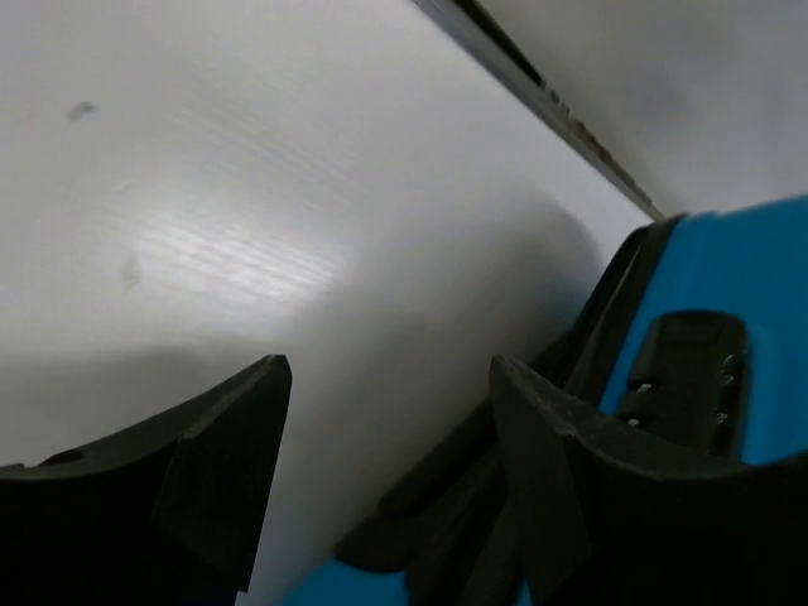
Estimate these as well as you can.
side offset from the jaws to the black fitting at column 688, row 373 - 11.1 cm right
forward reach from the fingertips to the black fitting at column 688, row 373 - 1.5 cm
